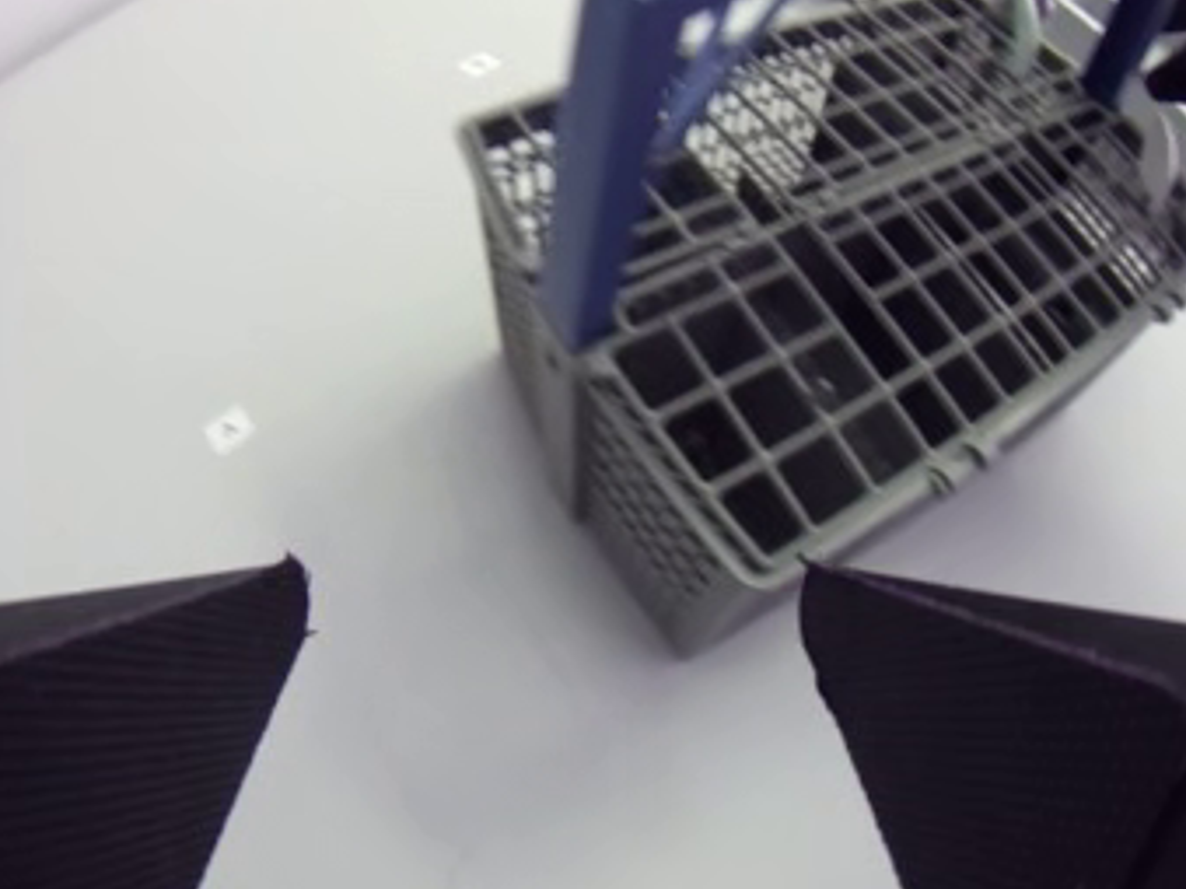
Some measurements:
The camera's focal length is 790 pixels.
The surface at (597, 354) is 113 millimeters above the table.
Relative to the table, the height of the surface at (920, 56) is 119 millimeters.
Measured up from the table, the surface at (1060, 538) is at 0 millimeters.
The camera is 268 millimeters above the table.
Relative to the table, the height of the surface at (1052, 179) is 116 millimeters.
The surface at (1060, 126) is 121 millimeters above the table.
